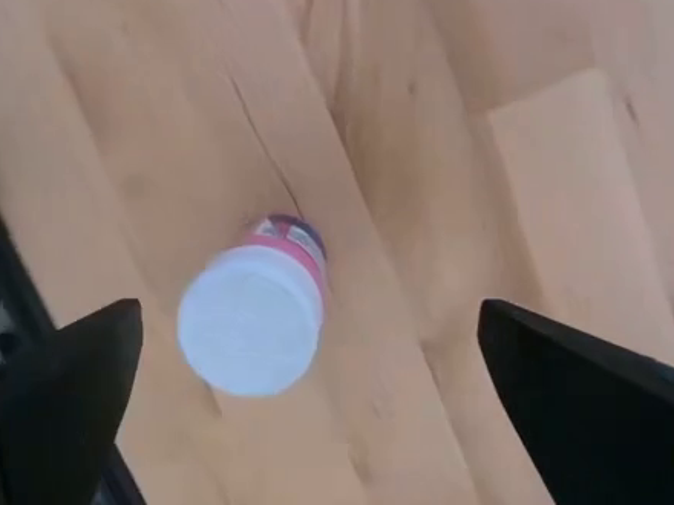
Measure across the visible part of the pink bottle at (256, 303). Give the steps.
Real size ≈ 3.6 cm
Opposite edges: (214, 261), (313, 359)
Apparent size = sqrt((313 - 214)^2 + (359 - 261)^2) = 139 px
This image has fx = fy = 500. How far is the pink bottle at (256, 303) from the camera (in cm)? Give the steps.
Depth = focal length * real size / apparent size = 500 * 3.6 / 139 = 12.9 cm
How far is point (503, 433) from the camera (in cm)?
20.5
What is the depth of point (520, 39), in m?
0.175
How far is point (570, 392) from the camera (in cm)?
8.0
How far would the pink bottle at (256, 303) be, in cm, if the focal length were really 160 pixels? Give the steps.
Depth = focal length * real size / apparent size = 160 * 3.6 / 139 = 4.1 cm
